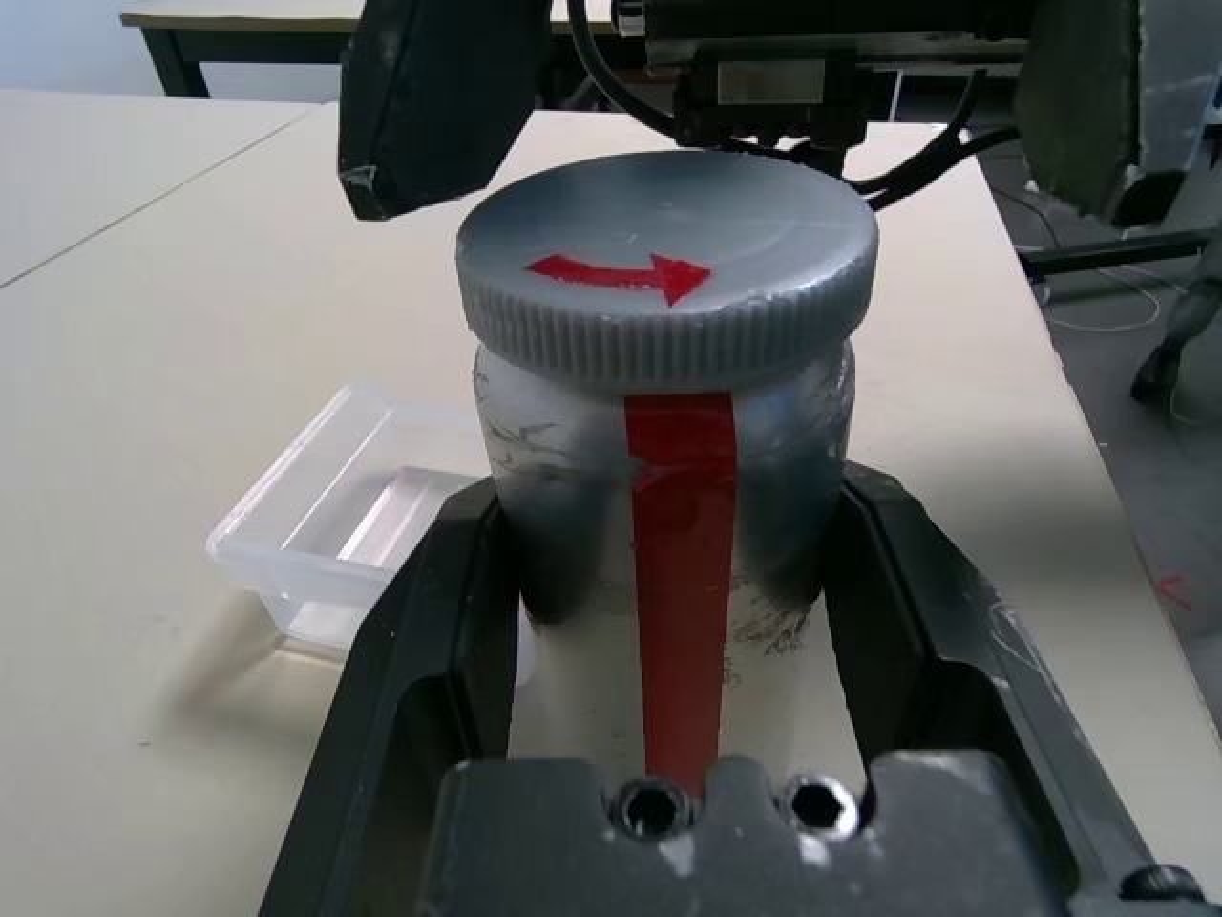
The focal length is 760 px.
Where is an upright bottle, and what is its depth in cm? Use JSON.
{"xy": [657, 505], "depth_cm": 8.9}
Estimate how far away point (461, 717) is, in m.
0.085
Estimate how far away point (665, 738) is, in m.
0.112
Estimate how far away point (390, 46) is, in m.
0.100
